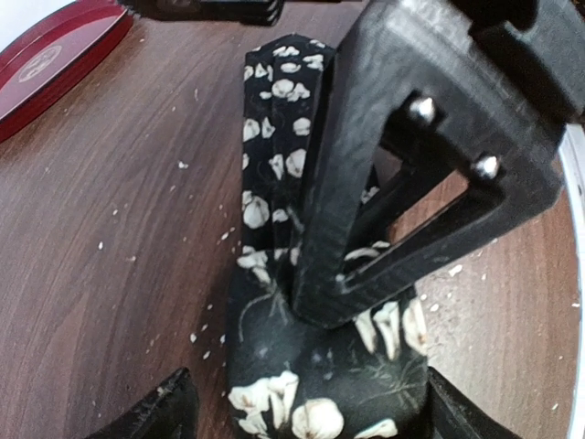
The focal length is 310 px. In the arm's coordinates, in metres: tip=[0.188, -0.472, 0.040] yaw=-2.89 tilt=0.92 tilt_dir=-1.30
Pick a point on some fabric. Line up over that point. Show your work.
Fabric: pixel (305, 381)
Going straight down, the gripper lands at: (304, 385)
Gap right in the image ≈ 0.001 m
Gap up in the image ≈ 0.002 m
Image right, in the arm's axes = (cos(yaw), sin(yaw)) = (cos(-2.89), sin(-2.89)) = (-0.969, -0.249)
Image up, in the arm's axes = (-sin(yaw), cos(yaw)) = (0.249, -0.969)
Move = gap right × image right + gap up × image up = 0.001 × (-0.969, -0.249) + 0.002 × (0.249, -0.969) = (0.000, -0.002) m
New position = tip + move = (0.188, -0.472) + (0.000, -0.002) = (0.188, -0.474) m
Length of the move = √(0.000² + (-0.002)²) = 0.002 m
Lined up before the move (within 0.02 m)? 0.002 < 0.02, so yes
